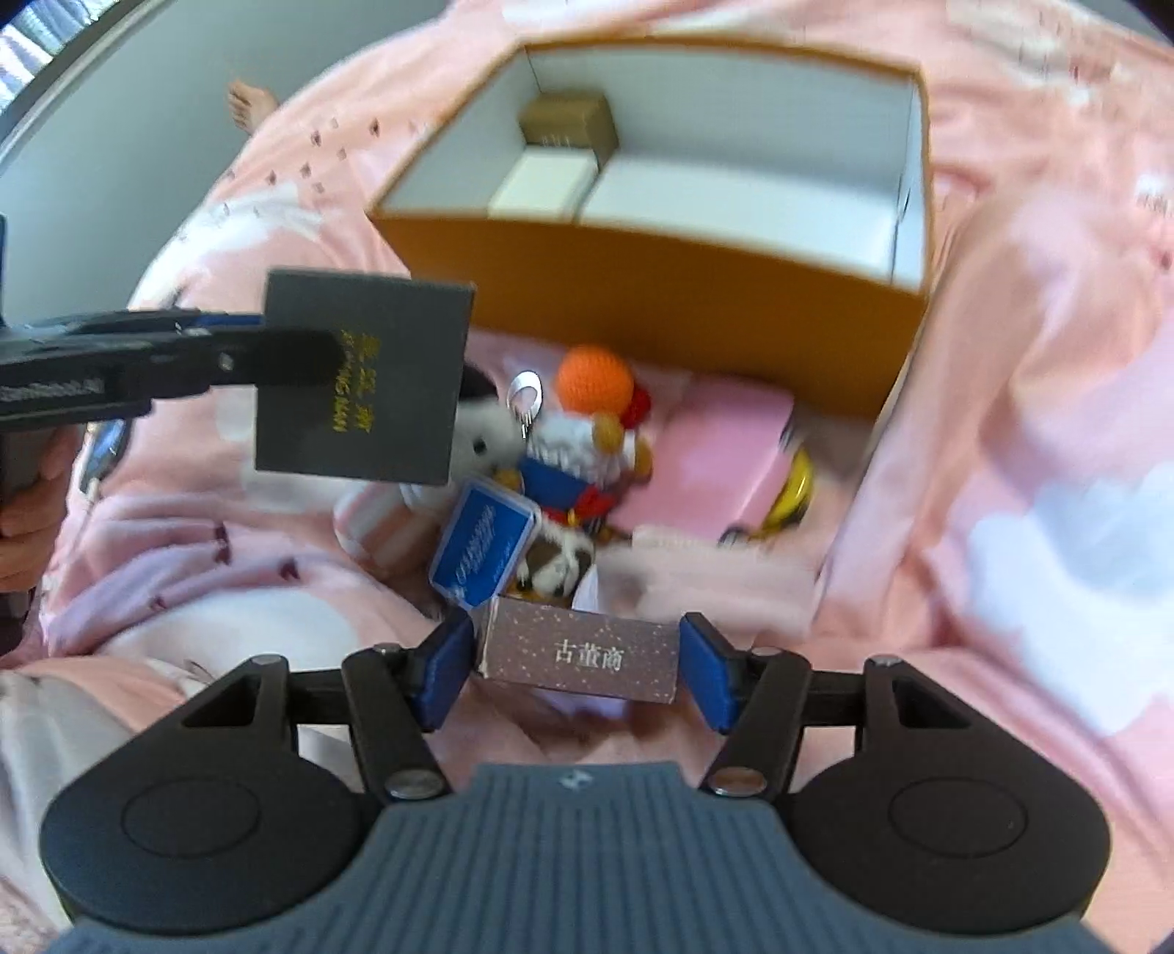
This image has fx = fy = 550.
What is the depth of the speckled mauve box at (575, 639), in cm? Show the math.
Actual size ≈ 2.0 cm
Edges: (566, 692), (580, 611)
Apparent size = √((580 - 566)² + (692 - 611)²) = 82 px
Depth = focal length × actual size / apparent size = 550 × 2.0 / 82 = 13.4 cm
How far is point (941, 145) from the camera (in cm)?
29.5
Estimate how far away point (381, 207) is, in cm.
27.7
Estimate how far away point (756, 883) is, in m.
0.039
